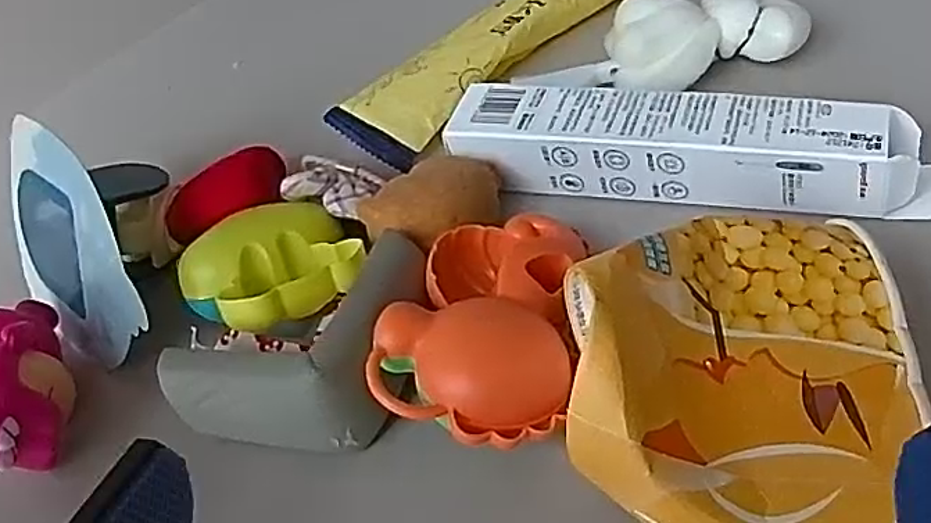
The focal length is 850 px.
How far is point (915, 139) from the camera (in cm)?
23.8
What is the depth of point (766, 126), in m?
0.244
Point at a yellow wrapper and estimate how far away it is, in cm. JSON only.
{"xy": [748, 378], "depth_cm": 18.2}
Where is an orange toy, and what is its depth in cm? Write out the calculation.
Pixel: (494, 371)
Opposite edges: (461, 441), (478, 298)
Apparent size = √((478 - 461)² + (441 - 298)²) = 144 px
Actual size ≈ 3.5 cm
Distance from the camera = focal length × actual size / apparent size = 850 × 3.5 / 144 = 20.7 cm
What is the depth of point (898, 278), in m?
0.224
